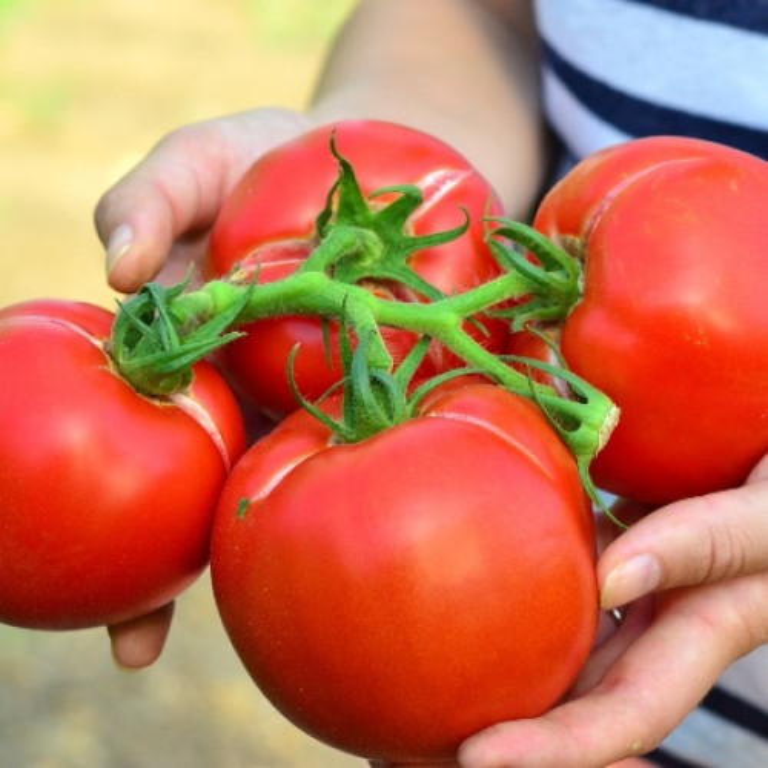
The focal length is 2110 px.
The red tomato at (x=409, y=575) measures 8 centimeters across.
End to end, the green stem spans about 10 centimeters.
